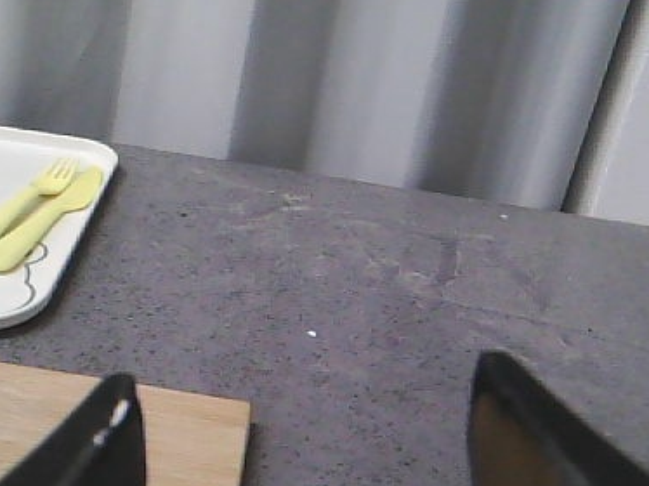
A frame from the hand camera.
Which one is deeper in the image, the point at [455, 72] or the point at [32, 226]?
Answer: the point at [455, 72]
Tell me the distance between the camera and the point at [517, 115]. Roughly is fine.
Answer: roughly 29 inches
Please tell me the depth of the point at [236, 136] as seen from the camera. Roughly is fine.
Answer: roughly 29 inches
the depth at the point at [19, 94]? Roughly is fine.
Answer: roughly 29 inches
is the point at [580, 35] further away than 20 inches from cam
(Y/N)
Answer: Y
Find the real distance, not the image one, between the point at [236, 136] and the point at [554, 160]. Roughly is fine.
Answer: roughly 11 inches
